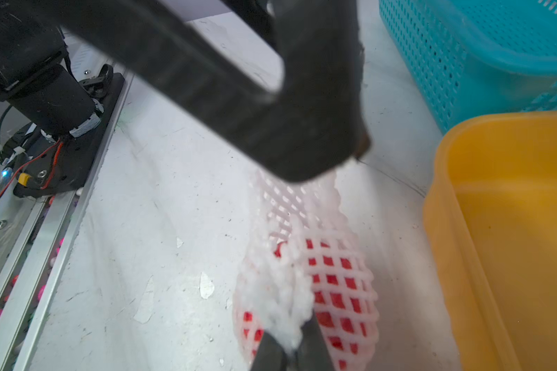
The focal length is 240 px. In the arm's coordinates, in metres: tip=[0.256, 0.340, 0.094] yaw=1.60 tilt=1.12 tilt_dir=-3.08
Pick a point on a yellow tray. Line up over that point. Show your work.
Yellow tray: pixel (526, 205)
Where the gripper would land: (290, 310)
Offset right in the image ~ 0.180 m
Offset up in the image ~ 0.079 m
Image right, in the arm's axes = (cos(yaw), sin(yaw)) = (cos(1.60), sin(1.60)) = (-0.029, 1.000)
Image up, in the arm's axes = (-sin(yaw), cos(yaw)) = (-1.000, -0.029)
Move = offset right * image right + offset up * image up = 0.180 * (-0.029, 1.000) + 0.079 * (-1.000, -0.029) = (-0.084, 0.178) m
New position = tip + move = (0.256, 0.340) + (-0.084, 0.178) = (0.172, 0.518) m
Length of the move = sqrt((-0.084)**2 + 0.178**2) = 0.197 m
Lined up before moving (within 0.02 m)? 0.197 >= 0.02, so no
